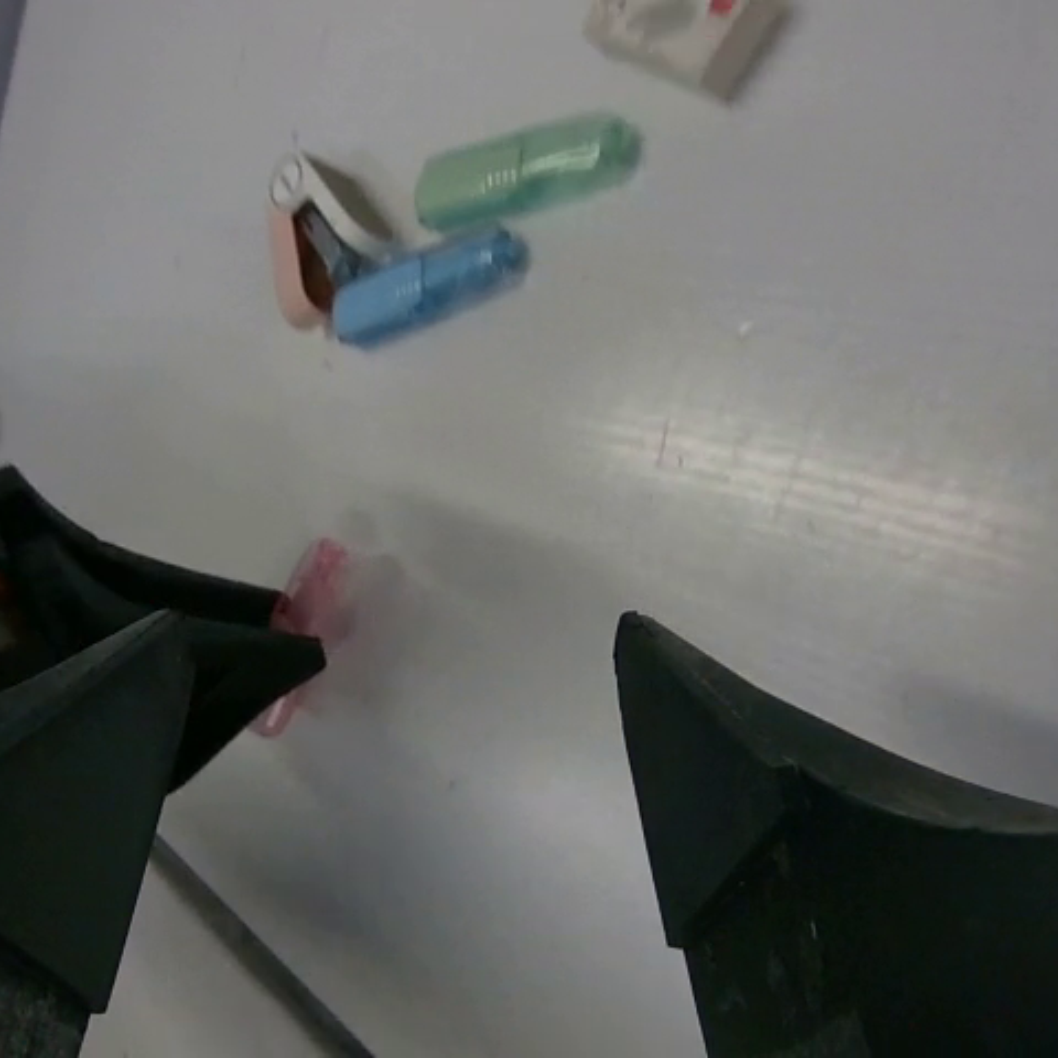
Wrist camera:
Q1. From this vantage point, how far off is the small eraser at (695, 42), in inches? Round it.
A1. about 10 inches

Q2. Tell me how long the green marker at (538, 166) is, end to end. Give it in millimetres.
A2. about 83 millimetres

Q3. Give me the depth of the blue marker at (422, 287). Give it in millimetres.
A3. about 315 millimetres

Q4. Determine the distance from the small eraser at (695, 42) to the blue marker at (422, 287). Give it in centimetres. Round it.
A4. about 12 centimetres

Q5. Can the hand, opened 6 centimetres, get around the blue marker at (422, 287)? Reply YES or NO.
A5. YES

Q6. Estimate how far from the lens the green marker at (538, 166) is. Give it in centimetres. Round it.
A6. about 29 centimetres

